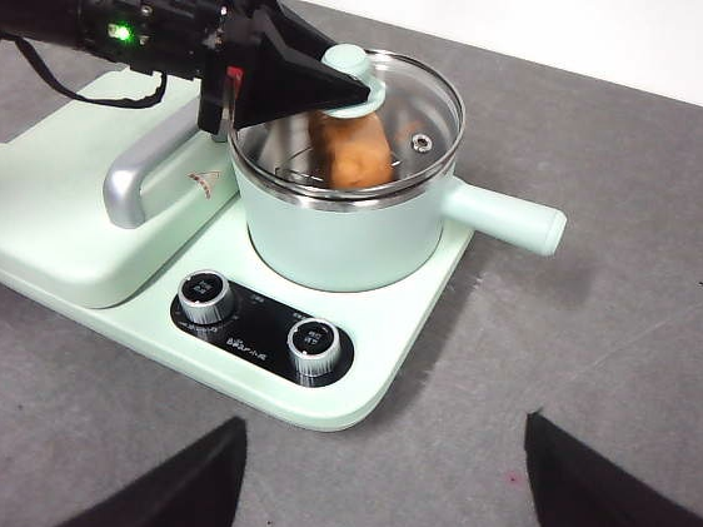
[request] The griddle cover at (x=69, y=188) or the potato at (x=350, y=149): which is closer to the fingertips of the gripper?
[reply] the potato
[request] Looking at the picture, are the fingertips to the right or to the left of the small steamer at (x=345, y=213)?
[reply] right
[request] Would the fingertips overshoot the small steamer at (x=345, y=213) if the gripper advanced 60 centimetres?
[reply] yes
